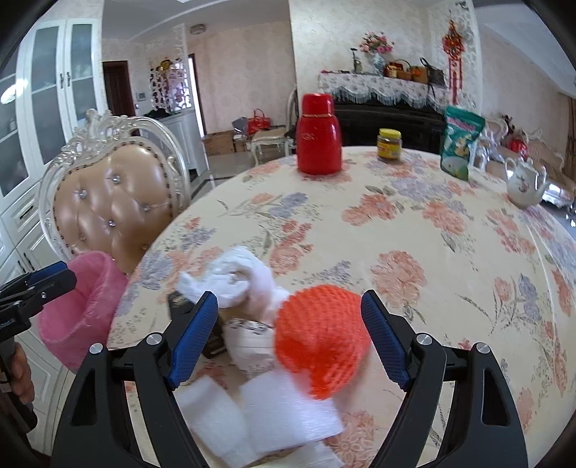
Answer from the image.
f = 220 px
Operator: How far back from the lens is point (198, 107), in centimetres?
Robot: around 327.4 cm
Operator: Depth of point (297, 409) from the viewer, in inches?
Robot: around 4.9 in
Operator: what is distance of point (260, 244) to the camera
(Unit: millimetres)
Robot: around 387 mm
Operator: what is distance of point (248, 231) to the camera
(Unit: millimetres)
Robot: around 422 mm
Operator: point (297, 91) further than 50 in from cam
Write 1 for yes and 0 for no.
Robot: 1
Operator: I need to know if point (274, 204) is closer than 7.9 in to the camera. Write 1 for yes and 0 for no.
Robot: 0
